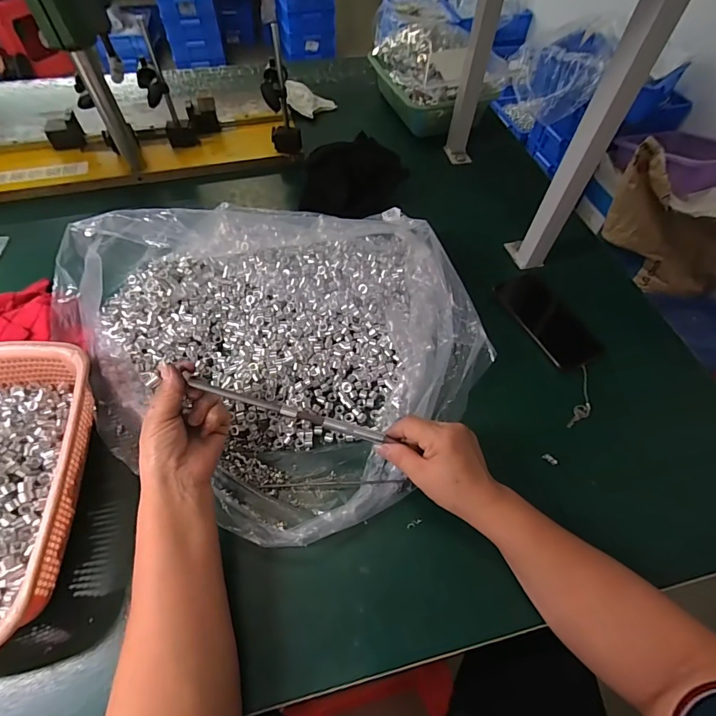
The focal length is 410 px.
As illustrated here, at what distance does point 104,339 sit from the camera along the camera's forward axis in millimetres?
519

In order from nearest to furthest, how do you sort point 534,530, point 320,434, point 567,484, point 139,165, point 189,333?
point 534,530 → point 320,434 → point 189,333 → point 567,484 → point 139,165

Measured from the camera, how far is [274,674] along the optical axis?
1.172 ft

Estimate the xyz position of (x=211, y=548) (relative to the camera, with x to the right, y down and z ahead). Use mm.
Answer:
(-129, 168, 359)

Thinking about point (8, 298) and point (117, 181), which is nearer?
point (8, 298)

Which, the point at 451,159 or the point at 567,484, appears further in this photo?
the point at 451,159

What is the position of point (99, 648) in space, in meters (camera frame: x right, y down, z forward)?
(-0.234, 0.263, 0.368)

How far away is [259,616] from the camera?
0.381m

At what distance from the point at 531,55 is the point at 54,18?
1370 mm

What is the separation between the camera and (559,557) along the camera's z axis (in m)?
0.357

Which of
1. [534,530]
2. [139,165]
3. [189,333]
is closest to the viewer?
[534,530]

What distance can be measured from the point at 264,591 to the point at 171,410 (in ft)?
0.642

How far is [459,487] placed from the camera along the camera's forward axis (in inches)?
14.94

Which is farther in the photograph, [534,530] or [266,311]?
[266,311]

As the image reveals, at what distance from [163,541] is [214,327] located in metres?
0.283

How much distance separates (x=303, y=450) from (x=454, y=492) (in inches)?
6.92

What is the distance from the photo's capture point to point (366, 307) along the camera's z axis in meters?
0.549

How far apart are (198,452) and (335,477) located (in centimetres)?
14.9

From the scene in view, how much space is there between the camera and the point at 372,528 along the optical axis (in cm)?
42.6

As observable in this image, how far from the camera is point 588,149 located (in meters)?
0.463

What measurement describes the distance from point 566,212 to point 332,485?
1.509ft

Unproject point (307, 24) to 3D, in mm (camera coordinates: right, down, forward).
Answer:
(-262, -1750, 2129)

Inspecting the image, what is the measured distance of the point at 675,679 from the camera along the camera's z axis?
0.310 m
